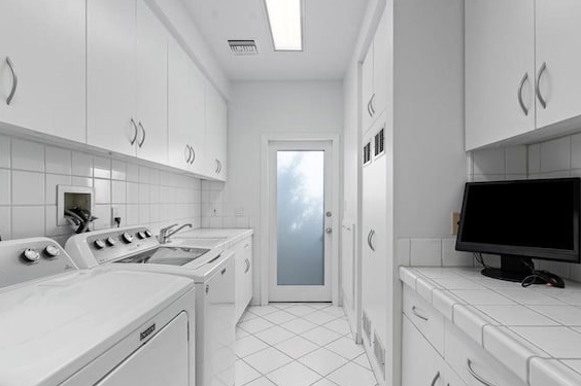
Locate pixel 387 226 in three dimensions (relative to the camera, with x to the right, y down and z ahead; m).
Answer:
(0.51, 0.18, 1.50)

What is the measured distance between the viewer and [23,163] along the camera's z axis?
1.24m

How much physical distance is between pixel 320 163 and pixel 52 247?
2783 millimetres

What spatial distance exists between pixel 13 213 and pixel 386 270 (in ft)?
5.50

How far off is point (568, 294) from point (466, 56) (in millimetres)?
1104

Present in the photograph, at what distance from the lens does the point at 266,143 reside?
11.4ft

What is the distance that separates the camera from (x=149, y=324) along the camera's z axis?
0.85 metres

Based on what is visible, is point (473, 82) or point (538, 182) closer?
point (538, 182)

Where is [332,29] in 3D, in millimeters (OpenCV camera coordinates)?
(354, -1371, 2450)

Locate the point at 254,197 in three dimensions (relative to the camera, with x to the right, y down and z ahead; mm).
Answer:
(-417, 51, 3486)

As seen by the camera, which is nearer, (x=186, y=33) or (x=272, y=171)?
(x=186, y=33)

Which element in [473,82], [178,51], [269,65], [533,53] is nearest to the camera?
[533,53]

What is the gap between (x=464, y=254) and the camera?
4.49 feet

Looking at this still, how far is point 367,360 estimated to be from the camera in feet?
7.16

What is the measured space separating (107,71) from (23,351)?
1.21m

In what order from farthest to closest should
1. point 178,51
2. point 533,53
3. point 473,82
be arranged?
point 178,51 > point 473,82 > point 533,53

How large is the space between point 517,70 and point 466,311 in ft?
2.88

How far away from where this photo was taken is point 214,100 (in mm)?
3024

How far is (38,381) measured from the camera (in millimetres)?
488

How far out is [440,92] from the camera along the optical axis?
1402 mm

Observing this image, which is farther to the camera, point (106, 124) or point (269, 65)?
point (269, 65)

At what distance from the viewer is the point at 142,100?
165 centimetres

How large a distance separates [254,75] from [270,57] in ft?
1.59
